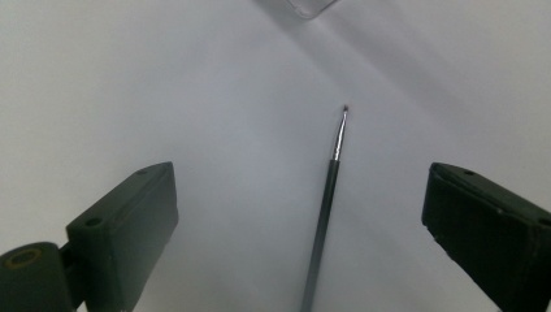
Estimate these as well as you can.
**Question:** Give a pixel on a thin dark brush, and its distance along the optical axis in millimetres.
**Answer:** (328, 200), 164 mm

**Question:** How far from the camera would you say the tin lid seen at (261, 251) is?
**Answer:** Tin lid not visible

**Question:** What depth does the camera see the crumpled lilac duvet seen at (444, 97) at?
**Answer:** No crumpled lilac duvet in this image

